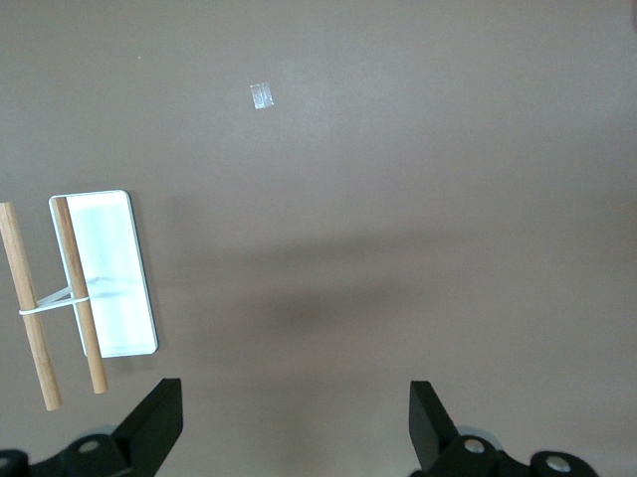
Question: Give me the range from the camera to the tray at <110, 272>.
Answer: 53.4cm

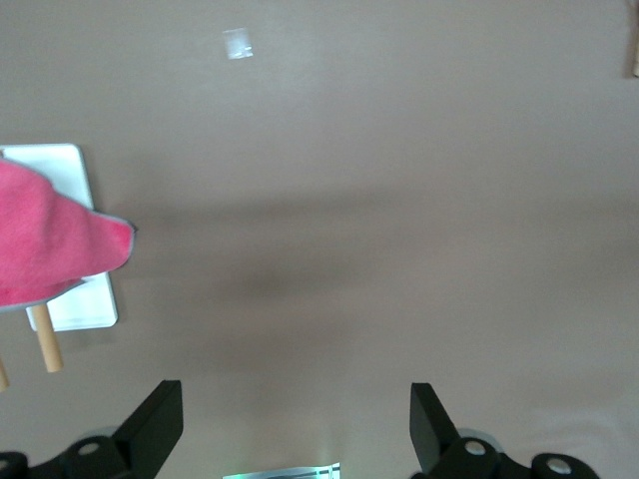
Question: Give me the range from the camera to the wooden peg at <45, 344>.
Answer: 41.3cm

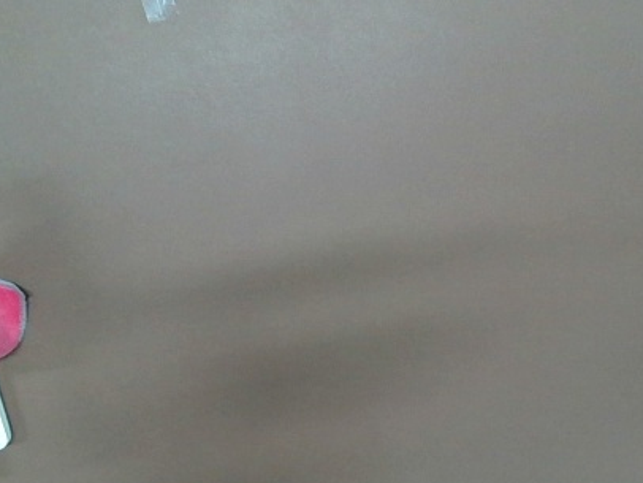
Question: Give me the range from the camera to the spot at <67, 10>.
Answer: 47.7cm

